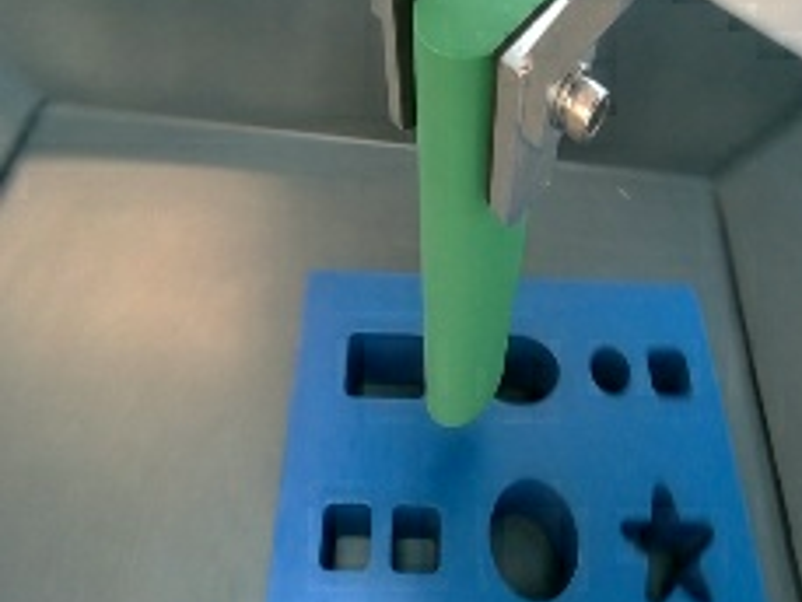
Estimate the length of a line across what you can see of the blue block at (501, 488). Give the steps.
Actual size ≈ 22.8 cm
Edges: (281, 488), (737, 488)
Size in pixels = 737 - 281 = 456 px
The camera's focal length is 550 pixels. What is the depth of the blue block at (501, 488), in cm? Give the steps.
Distance = focal length × actual size / size in pixels = 550 × 22.8 / 456 = 27.5 cm
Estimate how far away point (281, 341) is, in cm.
35.3
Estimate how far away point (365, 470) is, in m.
0.270
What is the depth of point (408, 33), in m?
0.131
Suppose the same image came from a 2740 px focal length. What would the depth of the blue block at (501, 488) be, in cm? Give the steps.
Distance = focal length × actual size / size in pixels = 2740 × 22.8 / 456 = 137.0 cm
